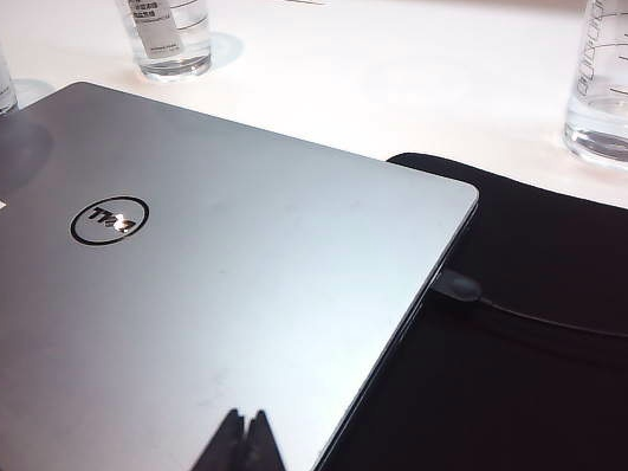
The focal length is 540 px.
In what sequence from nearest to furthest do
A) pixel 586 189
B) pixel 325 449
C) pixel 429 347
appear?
pixel 325 449 → pixel 429 347 → pixel 586 189

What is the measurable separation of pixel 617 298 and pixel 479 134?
0.537 feet

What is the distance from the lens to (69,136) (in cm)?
35.3

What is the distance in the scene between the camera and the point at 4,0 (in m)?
0.673

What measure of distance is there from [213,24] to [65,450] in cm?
48.6

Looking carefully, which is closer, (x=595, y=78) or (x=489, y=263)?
(x=489, y=263)

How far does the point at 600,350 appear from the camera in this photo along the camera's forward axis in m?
0.231

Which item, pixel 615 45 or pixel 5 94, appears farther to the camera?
pixel 5 94

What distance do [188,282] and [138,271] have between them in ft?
0.087

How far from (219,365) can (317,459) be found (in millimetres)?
54

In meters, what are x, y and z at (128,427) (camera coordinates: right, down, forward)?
(-0.067, 0.069, 0.193)

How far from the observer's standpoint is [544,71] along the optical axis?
0.447m

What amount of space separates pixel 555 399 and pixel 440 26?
41.7 centimetres

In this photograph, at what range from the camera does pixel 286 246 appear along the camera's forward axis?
0.856 feet

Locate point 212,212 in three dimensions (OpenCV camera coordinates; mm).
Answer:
(-54, -12, 284)

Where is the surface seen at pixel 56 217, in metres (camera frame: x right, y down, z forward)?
(-0.140, -0.010, 0.289)

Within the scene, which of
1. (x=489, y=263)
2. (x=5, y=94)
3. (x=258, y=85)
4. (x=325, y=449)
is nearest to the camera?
(x=325, y=449)

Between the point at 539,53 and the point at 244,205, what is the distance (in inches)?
13.04

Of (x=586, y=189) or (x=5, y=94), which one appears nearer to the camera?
(x=586, y=189)

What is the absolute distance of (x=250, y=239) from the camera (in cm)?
26.6

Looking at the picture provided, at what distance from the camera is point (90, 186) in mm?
309

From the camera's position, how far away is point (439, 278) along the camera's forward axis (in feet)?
0.820

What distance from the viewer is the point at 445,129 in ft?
1.270
